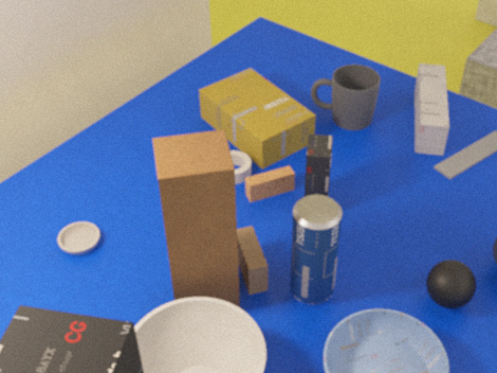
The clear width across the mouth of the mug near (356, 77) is 67 mm.
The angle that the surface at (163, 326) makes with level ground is 62°.
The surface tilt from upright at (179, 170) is 89°.
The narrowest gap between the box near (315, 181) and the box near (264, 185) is 16 mm.
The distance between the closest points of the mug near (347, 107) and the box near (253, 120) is 40 mm.
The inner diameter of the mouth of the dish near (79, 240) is 45 mm.
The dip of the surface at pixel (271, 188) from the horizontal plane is 90°.
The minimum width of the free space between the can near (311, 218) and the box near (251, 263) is 27 mm.
